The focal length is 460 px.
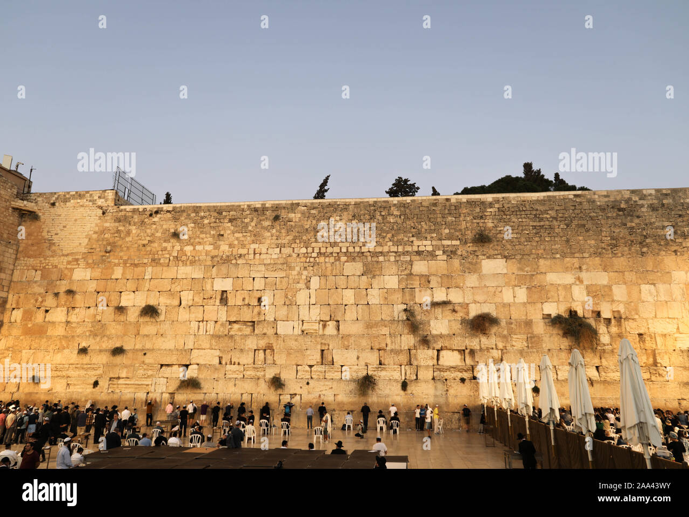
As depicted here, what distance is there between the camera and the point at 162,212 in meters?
18.1

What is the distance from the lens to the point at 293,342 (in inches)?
635

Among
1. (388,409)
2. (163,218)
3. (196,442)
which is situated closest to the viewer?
(196,442)

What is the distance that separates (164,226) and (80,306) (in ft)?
13.9

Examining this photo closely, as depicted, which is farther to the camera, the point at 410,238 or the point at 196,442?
the point at 410,238

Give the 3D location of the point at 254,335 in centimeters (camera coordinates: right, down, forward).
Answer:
(-319, 272, 1633)

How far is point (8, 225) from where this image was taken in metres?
18.0

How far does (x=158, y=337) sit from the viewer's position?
54.5 feet

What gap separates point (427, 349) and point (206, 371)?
7.70m

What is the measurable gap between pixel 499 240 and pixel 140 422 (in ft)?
45.9

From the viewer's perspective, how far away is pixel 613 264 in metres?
15.8

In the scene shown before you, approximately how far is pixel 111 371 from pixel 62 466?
977cm

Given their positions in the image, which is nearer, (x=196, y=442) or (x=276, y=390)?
(x=196, y=442)

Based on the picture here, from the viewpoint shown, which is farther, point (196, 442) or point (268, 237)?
point (268, 237)

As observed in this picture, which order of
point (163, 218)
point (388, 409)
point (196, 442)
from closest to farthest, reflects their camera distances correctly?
1. point (196, 442)
2. point (388, 409)
3. point (163, 218)

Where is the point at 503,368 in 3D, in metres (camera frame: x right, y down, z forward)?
(4.46, 3.07, 12.87)

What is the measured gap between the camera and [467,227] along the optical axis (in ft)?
55.0

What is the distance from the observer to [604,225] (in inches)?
639

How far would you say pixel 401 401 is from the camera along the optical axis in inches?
595

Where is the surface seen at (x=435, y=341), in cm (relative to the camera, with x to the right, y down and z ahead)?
(310, 283, 1567)

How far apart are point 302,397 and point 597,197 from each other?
12.6 meters

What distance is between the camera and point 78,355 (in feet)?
54.8

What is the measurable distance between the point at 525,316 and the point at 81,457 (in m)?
13.3
